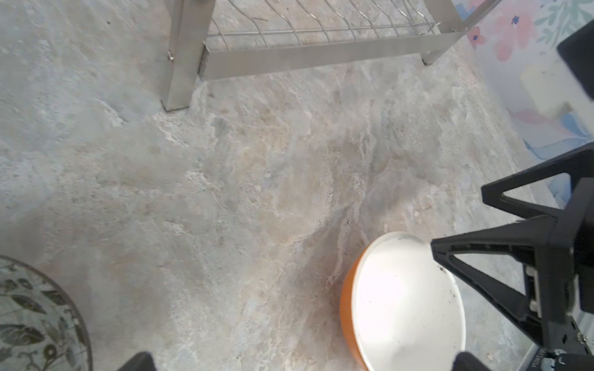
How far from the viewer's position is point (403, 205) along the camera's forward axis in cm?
34.8

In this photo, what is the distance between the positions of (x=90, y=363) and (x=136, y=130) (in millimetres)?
156

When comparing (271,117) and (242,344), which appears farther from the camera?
(271,117)

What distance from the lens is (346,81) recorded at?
1.218 feet

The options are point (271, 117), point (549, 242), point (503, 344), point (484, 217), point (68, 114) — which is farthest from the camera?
point (484, 217)

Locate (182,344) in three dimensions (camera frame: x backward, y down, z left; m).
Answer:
(-0.211, 0.101, 0.077)

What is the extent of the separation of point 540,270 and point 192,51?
0.771 feet

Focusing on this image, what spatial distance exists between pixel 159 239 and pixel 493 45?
0.67m

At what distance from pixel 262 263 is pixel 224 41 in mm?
204

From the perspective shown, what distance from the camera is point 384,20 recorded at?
45.1 cm

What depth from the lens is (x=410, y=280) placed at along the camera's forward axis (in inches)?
10.89

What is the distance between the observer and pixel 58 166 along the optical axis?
213 mm

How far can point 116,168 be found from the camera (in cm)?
22.8

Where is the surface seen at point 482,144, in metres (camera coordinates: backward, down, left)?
(-0.467, -0.060, -0.287)

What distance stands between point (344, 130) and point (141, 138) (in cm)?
20.1

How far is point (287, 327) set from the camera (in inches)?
9.68

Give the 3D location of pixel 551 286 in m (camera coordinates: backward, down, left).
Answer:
(-0.148, 0.047, -0.127)

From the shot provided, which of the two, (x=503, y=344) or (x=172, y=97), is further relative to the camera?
(x=503, y=344)

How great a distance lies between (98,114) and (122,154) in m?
0.03

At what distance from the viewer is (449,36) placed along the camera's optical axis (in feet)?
1.33

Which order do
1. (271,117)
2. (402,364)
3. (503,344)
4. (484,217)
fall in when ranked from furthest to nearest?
(484,217) → (503,344) → (271,117) → (402,364)

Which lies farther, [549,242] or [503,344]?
[503,344]

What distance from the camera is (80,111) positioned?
230mm
